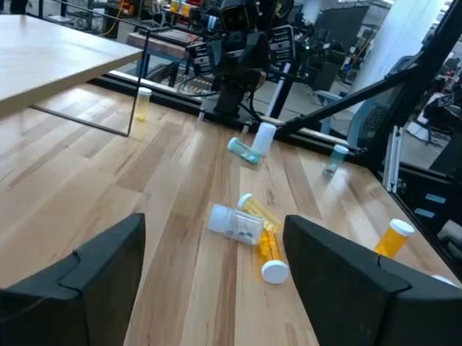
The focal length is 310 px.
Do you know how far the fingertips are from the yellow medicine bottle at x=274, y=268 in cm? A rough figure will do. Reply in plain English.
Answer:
About 24 centimetres from the yellow medicine bottle at x=274, y=268.
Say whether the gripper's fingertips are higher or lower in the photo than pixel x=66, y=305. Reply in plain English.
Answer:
The gripper's fingertips are higher in the photo.
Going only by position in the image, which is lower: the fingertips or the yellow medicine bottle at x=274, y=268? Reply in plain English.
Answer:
In the image, the yellow medicine bottle at x=274, y=268 appears lower than the fingertips.
